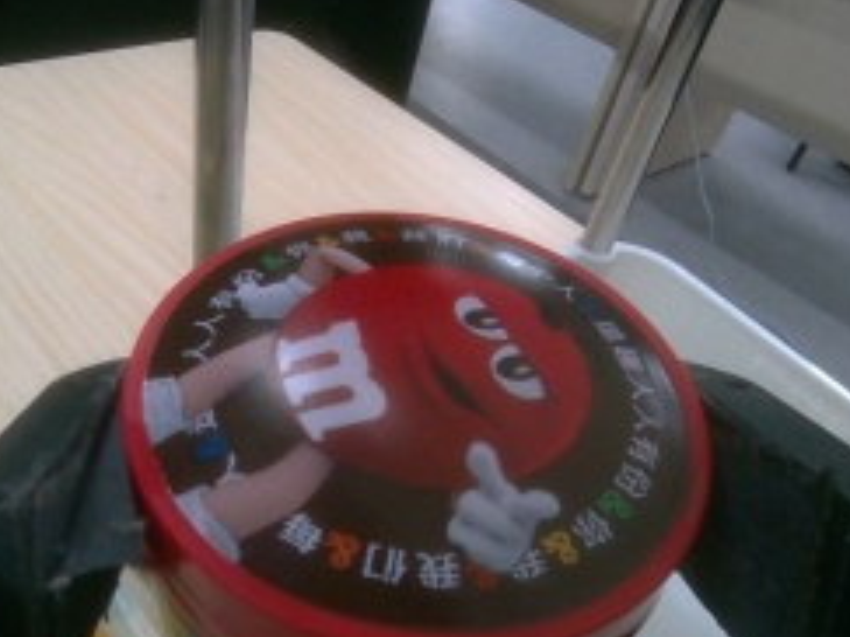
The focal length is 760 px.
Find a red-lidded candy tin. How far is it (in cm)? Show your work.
Pixel: (414, 442)
Opposite edges: (138, 491), (704, 491)
Apparent span = 704 − 138 = 566 px
Actual span ≈ 5.6 cm
Depth = focal length × actual span ÷ apparent span = 760 × 5.6 ÷ 566 = 7.5 cm
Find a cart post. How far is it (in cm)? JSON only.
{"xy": [222, 92], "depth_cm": 16.4}
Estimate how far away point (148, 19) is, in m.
0.866
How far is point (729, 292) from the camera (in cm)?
150.1
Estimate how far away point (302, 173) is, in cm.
44.1
